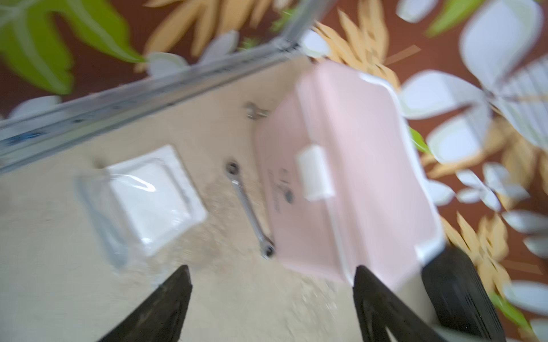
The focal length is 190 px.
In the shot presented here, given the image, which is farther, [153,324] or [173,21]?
[173,21]

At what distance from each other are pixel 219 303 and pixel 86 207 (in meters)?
0.167

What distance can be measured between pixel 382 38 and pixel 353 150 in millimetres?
340

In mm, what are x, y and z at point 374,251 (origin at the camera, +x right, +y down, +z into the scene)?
(82, 63, 155)

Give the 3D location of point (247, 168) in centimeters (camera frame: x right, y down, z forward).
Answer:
(-3.8, 0.0, 29.1)

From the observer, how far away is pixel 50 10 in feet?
0.493

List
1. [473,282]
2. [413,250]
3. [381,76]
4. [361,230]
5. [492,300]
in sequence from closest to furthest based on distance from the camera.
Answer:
[361,230] → [413,250] → [381,76] → [473,282] → [492,300]

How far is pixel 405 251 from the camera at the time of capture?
17.4cm

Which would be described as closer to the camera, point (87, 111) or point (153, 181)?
point (153, 181)

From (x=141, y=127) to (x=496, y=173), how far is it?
60.7 cm

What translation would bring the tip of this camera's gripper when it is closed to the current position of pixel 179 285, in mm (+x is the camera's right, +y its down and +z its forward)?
(-41, -3, -12)

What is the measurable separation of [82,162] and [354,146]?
0.879ft

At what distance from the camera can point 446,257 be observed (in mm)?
454

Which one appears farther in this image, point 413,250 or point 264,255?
point 264,255

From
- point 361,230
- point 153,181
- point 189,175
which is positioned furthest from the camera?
point 189,175

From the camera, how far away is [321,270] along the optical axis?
196 millimetres

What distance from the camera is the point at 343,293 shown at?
32.5 centimetres

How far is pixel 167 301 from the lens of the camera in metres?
0.074

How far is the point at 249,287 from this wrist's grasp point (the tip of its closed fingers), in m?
0.180

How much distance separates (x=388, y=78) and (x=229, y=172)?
1.250ft

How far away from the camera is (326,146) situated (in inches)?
7.06

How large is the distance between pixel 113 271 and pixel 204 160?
0.466ft

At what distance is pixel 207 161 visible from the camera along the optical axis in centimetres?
26.1

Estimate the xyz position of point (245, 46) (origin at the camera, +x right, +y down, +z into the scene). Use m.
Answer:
(-0.057, -0.236, 0.395)

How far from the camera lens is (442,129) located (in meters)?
0.389

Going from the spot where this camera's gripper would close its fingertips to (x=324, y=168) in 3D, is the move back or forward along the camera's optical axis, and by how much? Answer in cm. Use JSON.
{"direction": "forward", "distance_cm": 8.1}

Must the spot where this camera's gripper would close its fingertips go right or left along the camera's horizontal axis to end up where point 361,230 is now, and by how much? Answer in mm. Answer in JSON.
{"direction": "right", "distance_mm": 73}
